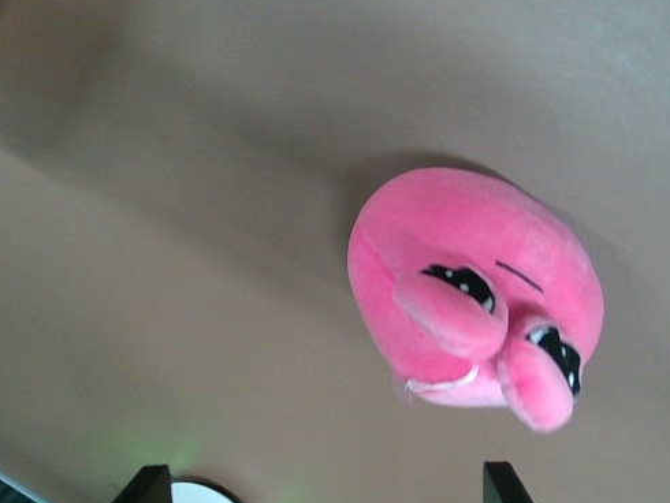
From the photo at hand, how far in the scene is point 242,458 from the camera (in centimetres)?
60.1

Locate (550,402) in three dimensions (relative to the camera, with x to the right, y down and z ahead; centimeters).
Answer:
(10.9, 7.7, 25.9)

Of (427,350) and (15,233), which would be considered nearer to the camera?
(427,350)

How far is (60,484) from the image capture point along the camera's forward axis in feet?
2.40

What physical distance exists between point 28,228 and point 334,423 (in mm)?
383

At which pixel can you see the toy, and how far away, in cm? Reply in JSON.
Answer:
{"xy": [475, 298], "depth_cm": 26.3}

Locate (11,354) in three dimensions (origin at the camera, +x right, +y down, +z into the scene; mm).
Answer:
(-396, 127, 660)

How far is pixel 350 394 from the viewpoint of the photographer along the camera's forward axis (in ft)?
1.71

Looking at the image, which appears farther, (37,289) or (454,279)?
(37,289)

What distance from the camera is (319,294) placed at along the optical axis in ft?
1.62

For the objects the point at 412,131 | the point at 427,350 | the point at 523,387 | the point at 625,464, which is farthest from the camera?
the point at 625,464

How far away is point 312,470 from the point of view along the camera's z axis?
574mm

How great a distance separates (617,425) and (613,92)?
0.28 metres

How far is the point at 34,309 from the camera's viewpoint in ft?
2.02

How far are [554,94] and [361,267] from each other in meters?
0.18

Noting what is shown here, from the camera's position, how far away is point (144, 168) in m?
0.50

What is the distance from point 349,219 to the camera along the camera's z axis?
1.498ft

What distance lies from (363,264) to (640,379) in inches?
10.46
